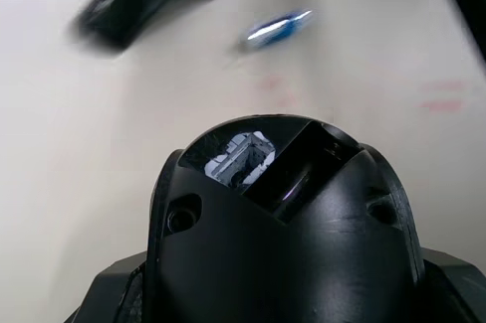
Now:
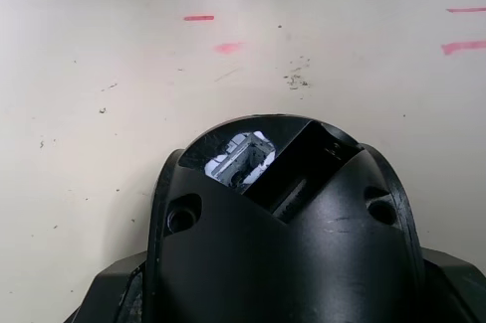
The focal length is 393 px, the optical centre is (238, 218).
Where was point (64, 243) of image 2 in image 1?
hidden
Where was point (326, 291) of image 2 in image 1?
moved
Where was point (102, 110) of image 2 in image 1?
hidden
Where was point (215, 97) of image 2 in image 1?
hidden
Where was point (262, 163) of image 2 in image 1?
moved
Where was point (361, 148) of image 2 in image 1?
on the gripper
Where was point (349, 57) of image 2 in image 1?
[364, 114]
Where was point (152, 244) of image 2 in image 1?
on the gripper
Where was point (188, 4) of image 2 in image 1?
[260, 79]
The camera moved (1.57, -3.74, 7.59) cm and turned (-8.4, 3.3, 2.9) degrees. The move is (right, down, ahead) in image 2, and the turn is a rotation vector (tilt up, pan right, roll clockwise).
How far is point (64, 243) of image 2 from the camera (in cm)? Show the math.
Same point in image 1: hidden, so can't triangulate
Depth ≈ 11.4 cm
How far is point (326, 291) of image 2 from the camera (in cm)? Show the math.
Same point in image 1: it moved, so can't triangulate
Depth ≈ 7.6 cm
